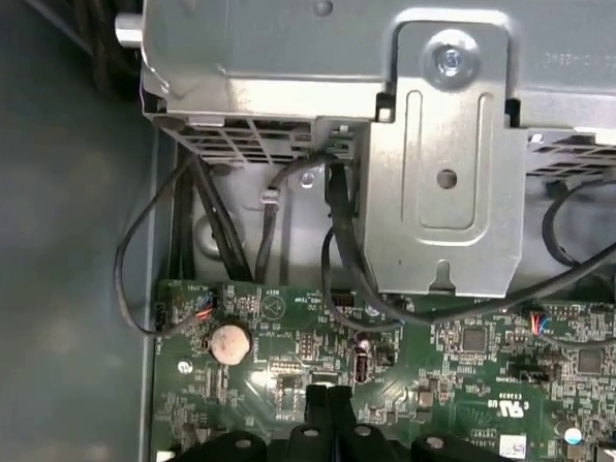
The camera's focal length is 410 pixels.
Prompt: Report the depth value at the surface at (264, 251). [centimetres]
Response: about 22.0 cm

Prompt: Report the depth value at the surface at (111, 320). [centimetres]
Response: about 16.6 cm

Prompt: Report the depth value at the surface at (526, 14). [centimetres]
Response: about 12.8 cm

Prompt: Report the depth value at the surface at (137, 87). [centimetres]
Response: about 15.2 cm

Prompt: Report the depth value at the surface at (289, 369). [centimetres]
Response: about 20.7 cm

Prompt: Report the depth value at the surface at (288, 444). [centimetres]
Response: about 10.0 cm

